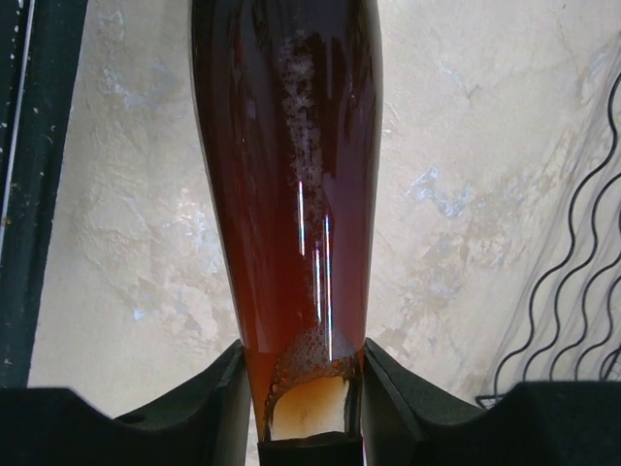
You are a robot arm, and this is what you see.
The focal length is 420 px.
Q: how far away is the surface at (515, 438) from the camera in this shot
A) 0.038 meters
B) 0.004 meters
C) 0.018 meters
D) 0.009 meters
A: A
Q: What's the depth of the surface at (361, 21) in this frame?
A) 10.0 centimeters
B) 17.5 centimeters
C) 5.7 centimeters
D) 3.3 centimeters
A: A
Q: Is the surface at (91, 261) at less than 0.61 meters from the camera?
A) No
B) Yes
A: B
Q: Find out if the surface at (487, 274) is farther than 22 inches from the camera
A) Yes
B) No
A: B
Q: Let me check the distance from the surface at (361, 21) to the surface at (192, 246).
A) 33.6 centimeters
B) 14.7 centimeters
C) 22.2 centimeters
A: C
